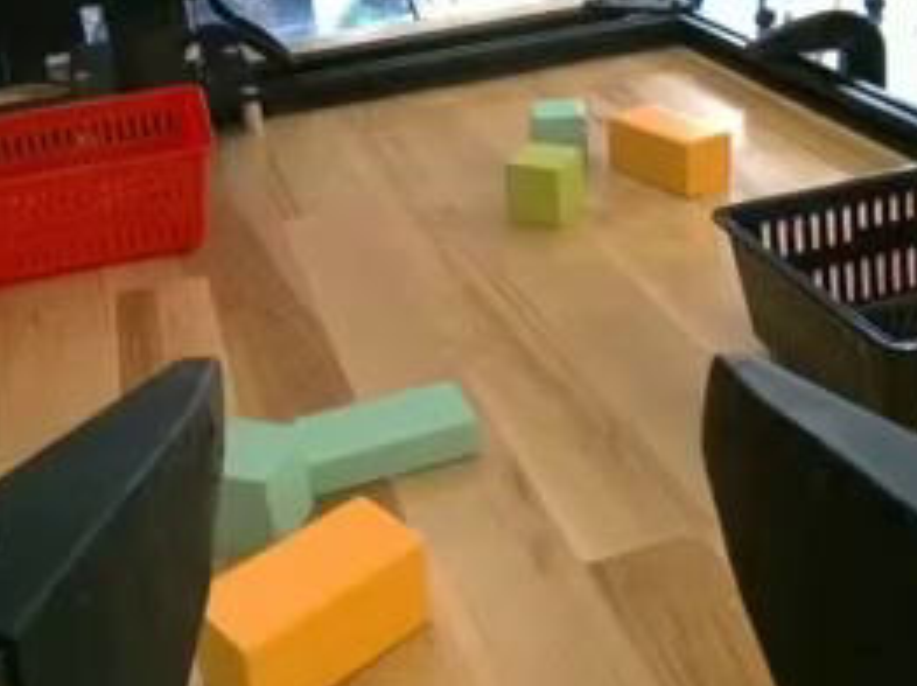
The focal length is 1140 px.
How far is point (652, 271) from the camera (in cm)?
51.0
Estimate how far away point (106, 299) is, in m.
0.54
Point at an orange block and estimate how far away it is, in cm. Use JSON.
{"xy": [323, 596], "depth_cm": 29.8}
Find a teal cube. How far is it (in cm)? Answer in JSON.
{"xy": [554, 117], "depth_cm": 63.8}
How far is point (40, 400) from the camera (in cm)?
46.1
